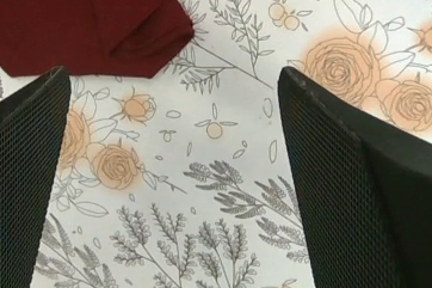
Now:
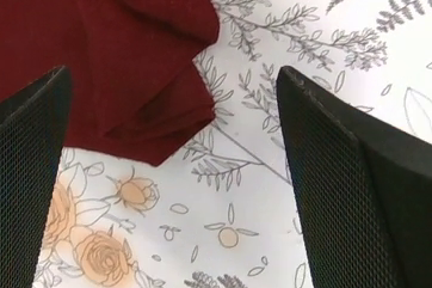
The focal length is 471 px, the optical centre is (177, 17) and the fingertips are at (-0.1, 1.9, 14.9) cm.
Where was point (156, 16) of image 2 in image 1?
out of view
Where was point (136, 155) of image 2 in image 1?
[134, 72]
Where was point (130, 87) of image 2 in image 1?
[126, 14]
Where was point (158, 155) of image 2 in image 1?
[152, 70]
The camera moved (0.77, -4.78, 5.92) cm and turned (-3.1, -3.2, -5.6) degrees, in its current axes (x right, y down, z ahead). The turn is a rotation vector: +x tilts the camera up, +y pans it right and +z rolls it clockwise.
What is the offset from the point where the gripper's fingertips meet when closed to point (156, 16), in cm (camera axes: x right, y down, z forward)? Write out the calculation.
Same point in image 1: out of view, so can't triangulate
Estimated depth ≈ 18.6 cm
Right of the camera = (x − centre x) × depth / focal length = (156 − 177) × 18.6 / 471 = -0.8 cm
Down from the camera = (y − centre y) × depth / focal length = (16 − 17) × 18.6 / 471 = 0.0 cm
From the fingertips = (right, down, depth) − fingertips = (-0.8, 0.0, 18.6) − (-0.1, 1.9, 14.9) = (-0.7, -1.9, 3.7) cm
Between the fingers? no
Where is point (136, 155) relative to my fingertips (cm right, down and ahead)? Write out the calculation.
Same point in image 1: (134, 72)
Lens distortion: small
Without the rotation = (134, 72) rotated by (3.1, 3.2, 5.6) degrees = (157, 43)
Parallax in y = 43 − 155 = -112 px
Pixels from centre = 43 − 17 = 26 px
Depth = (focal length × move down − pixels from centre × move ahead) / parallax = (471 × (-4.78) − 26 × 5.92) / (-112) = (-2251.38 − 153.92) / (-112) = -2405.3 / (-112) = 21.5 cm
Right of the camera = (x − centre x) × depth / focal length = (136 − 177) × 21.5 / 471 = -1.9 cm
Down from the camera = (y − centre y) × depth / focal length = (155 − 17) × 21.5 / 471 = 6.3 cm
From the fingertips = (right, down, depth) − fingertips = (-1.9, 6.3, 21.5) − (-0.1, 1.9, 14.9) = (-1.8, 4.4, 6.6) cm
Between the fingers? no
